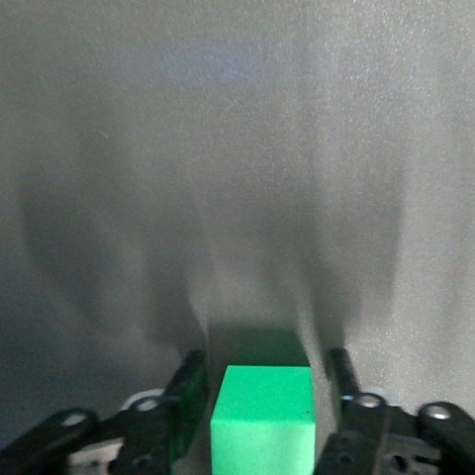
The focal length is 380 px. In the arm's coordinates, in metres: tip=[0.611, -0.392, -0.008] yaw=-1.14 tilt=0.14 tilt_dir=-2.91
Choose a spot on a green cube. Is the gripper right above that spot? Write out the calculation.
Green cube: pixel (262, 421)
Spot straight below the gripper: (268, 386)
Error right in the image ≈ 0.002 m
Error up in the image ≈ 0.017 m, ignoring height (the point only appears below the landing spot because of the viewpoint)
Image right, in the arm's axes = (cos(yaw), sin(yaw)) = (cos(-1.14), sin(-1.14)) = (0.418, -0.909)
Image up, in the arm's axes = (-sin(yaw), cos(yaw)) = (0.909, 0.418)
Move = error right * image right + error up * image up = 0.002 * (0.418, -0.909) + 0.017 * (0.909, 0.418) = (0.016, 0.005) m
Target = tip + move = (0.611, -0.392) + (0.016, 0.005) = (0.627, -0.387) m
Distance to move = sqrt(0.016^2 + 0.005^2) = 0.017 m
Lined up (within 0.02 m)? 0.017 < 0.02, so yes
